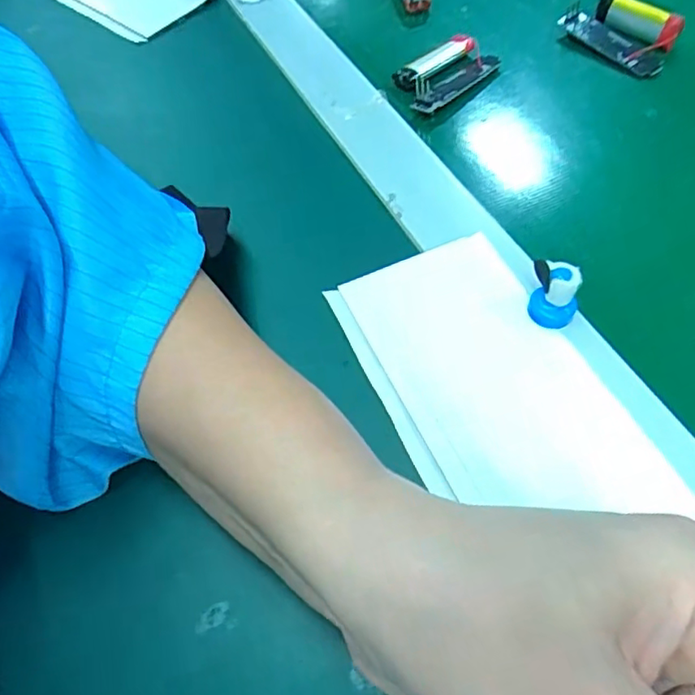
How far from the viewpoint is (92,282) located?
18.0 centimetres

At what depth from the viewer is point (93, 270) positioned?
181 millimetres

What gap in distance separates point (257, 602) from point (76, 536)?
0.077 metres

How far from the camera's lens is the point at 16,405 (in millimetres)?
183

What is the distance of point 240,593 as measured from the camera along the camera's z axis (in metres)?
0.201

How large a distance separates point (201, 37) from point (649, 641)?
42.0cm

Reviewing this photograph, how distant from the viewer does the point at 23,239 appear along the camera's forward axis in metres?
0.170

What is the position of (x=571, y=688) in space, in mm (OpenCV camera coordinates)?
(42, 63, 110)

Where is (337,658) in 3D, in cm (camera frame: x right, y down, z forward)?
(-0.3, 9.8, 18.7)

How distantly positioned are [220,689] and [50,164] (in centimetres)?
17.4

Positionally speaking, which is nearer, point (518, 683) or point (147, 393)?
point (518, 683)

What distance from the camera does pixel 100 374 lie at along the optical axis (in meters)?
0.180

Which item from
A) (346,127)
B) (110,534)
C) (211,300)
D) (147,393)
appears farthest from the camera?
(346,127)

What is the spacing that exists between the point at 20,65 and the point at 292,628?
0.686 ft

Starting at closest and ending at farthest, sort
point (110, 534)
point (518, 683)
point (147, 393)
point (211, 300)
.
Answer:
1. point (518, 683)
2. point (147, 393)
3. point (211, 300)
4. point (110, 534)

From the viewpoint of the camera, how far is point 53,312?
179 millimetres

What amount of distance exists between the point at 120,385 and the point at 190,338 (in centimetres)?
2.5

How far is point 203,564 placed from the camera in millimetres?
208

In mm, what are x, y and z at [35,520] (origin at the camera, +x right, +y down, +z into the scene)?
(-118, 65, 226)

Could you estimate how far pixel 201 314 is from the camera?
0.191 m

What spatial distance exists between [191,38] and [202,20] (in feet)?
0.048
